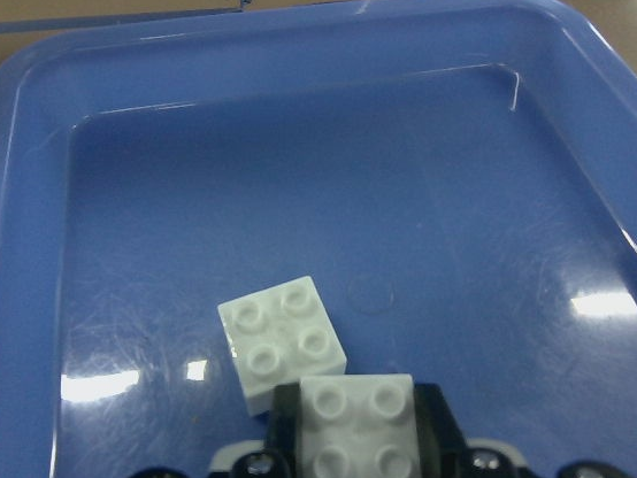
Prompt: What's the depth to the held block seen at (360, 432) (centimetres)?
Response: Roughly 14.6 centimetres from the viewpoint.

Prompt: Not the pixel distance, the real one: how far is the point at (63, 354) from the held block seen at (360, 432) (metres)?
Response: Close to 0.104 metres.

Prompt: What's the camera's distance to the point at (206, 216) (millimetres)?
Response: Roughly 214 millimetres from the viewpoint.

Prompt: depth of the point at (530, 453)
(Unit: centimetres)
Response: The point at (530, 453) sits about 16.7 centimetres away.

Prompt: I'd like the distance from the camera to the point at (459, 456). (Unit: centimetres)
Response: 11.8 centimetres or so.

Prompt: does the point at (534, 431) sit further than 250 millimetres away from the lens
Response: no

